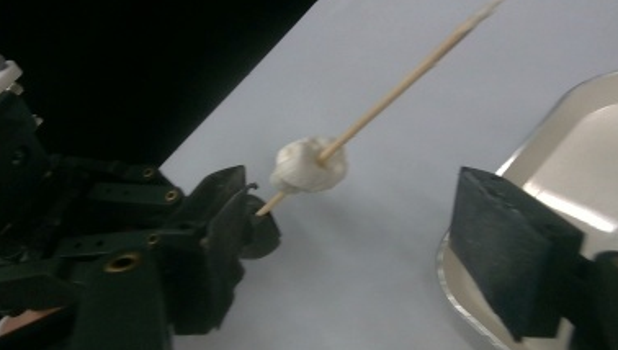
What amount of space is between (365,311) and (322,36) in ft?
0.960

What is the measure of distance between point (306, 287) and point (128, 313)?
0.626ft

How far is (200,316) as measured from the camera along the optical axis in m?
0.076

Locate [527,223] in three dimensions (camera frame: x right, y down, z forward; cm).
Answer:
(4.3, 0.9, 6.9)

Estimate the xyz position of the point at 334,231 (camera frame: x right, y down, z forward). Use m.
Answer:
(0.018, 0.039, 0.246)

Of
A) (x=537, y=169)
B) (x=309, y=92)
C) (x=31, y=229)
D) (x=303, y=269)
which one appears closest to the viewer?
(x=31, y=229)

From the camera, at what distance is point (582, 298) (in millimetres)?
63

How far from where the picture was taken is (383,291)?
20.5cm

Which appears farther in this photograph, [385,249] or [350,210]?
[350,210]

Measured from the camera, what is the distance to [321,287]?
0.229 metres

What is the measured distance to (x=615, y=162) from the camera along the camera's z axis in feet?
0.560

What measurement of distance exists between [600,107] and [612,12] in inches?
3.00

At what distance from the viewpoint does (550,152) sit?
0.188 metres

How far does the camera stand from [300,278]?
0.792ft

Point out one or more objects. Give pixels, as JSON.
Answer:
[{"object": "skewered marshmallow", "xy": [309, 166]}]

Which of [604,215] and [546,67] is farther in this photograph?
[546,67]

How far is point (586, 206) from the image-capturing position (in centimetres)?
16.9

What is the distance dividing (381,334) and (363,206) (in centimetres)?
8.2
